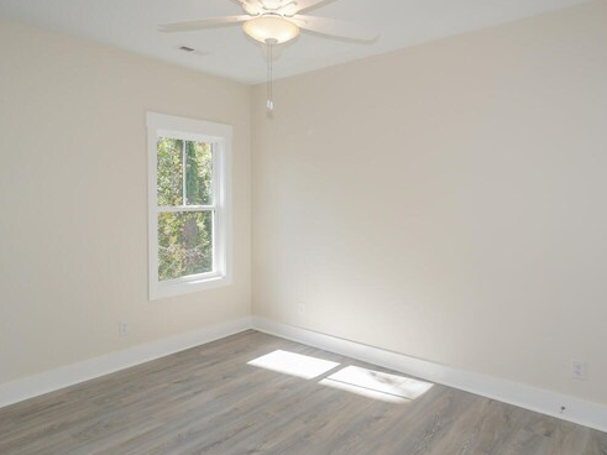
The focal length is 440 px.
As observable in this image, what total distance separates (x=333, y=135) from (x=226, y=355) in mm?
2236

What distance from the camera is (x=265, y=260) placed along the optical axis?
473 centimetres

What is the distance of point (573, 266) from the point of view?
275cm

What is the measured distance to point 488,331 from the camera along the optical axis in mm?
3141

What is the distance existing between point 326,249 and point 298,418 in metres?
1.64

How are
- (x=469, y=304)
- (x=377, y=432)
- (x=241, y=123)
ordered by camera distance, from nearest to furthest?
(x=377, y=432), (x=469, y=304), (x=241, y=123)

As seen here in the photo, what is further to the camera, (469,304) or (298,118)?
(298,118)

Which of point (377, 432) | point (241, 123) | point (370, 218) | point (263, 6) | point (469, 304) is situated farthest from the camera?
point (241, 123)

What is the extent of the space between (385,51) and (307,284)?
2.25 m

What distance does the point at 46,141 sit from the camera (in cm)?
328

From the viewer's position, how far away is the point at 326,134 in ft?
13.3

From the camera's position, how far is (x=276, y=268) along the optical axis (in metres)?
4.63

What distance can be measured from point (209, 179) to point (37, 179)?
5.32 ft

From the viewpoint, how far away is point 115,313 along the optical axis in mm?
3748

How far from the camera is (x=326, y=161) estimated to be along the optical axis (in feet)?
13.4

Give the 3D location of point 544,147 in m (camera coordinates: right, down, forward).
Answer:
(1.60, -0.53, 2.83)

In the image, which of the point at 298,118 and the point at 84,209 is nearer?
the point at 84,209

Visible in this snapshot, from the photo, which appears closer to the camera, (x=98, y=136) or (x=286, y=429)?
(x=286, y=429)

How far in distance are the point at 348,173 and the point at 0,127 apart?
102 inches

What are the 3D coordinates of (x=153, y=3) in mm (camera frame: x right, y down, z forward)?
(-909, -1370, 2724)

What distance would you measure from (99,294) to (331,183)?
217 centimetres

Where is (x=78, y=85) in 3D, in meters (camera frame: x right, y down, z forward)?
(-1.70, -1.08, 3.43)

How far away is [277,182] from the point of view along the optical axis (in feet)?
14.9
